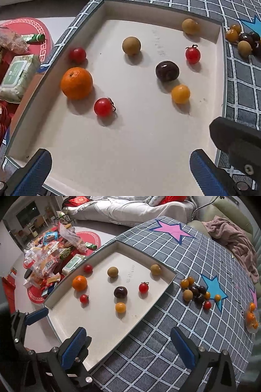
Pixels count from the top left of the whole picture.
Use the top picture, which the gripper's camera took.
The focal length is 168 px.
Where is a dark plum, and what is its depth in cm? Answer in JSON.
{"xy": [167, 70], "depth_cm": 18.7}
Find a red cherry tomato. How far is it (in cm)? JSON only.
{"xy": [102, 107], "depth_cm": 18.0}
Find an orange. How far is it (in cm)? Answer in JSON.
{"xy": [76, 82], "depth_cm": 18.4}
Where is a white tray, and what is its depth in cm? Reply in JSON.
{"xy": [146, 188], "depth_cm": 15.4}
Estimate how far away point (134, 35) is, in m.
0.248
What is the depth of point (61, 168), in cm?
17.0
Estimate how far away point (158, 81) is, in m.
0.206
